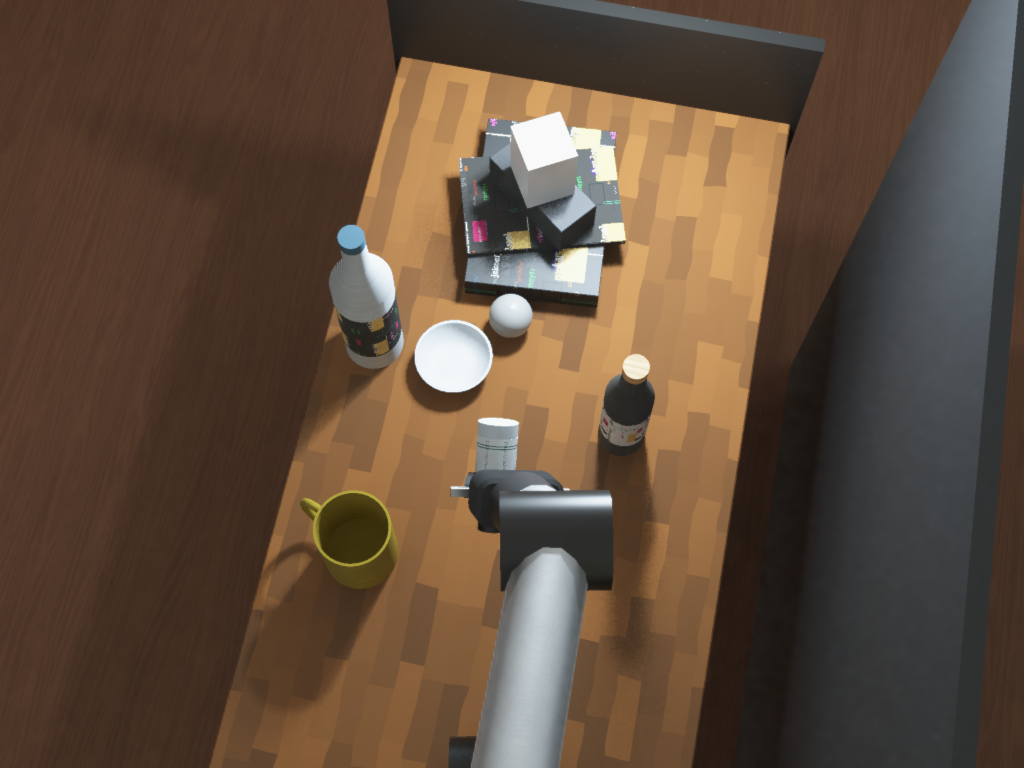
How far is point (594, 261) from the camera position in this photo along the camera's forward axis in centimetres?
187.2

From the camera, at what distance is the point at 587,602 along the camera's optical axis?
1.75m

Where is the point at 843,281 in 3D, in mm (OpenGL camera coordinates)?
(538, 166, -2314)

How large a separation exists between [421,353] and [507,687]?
739mm

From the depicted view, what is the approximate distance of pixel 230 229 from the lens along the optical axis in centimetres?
290.8

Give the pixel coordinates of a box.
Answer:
(543, 159)

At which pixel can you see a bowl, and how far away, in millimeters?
[453,356], 1859 millimeters

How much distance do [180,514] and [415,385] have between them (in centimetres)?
100.9

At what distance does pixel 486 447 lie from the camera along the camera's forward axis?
1.52 m

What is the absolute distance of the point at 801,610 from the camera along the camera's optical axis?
6.927 ft

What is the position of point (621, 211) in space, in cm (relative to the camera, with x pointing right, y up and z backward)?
(14.5, 22.8, -188.8)

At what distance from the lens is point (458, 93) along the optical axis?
200.8 centimetres

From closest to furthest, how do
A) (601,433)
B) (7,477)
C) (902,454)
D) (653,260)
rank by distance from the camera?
(902,454) → (601,433) → (653,260) → (7,477)

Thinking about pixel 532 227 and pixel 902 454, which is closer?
pixel 902 454

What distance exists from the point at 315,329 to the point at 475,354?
40.61 inches

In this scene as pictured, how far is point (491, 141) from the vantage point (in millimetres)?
1937

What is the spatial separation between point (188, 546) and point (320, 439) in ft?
3.12

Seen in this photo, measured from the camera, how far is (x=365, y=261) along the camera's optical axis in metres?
1.63

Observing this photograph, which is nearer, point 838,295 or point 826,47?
point 838,295
